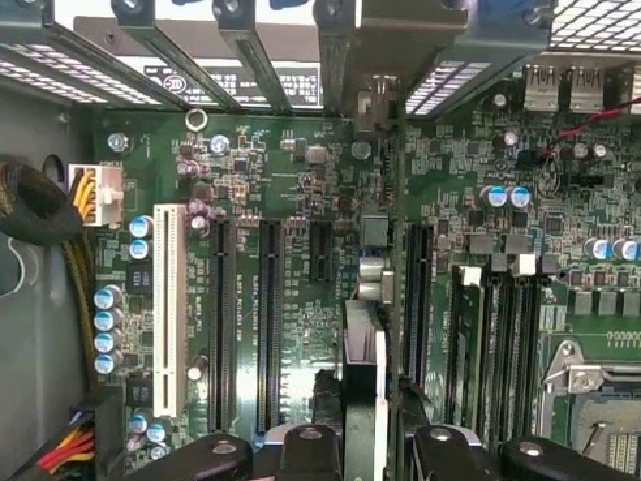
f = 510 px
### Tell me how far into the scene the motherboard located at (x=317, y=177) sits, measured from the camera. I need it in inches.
Close to 8.4 in.

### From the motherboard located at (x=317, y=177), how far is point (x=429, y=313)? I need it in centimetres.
That's roughly 7.4 cm.

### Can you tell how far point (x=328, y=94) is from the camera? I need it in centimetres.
Approximately 17.0 cm.

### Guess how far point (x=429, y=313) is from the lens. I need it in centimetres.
Roughly 21.6 cm.

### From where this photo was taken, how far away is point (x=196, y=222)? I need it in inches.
It's 8.1 in away.

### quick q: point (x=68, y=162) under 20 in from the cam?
Yep.

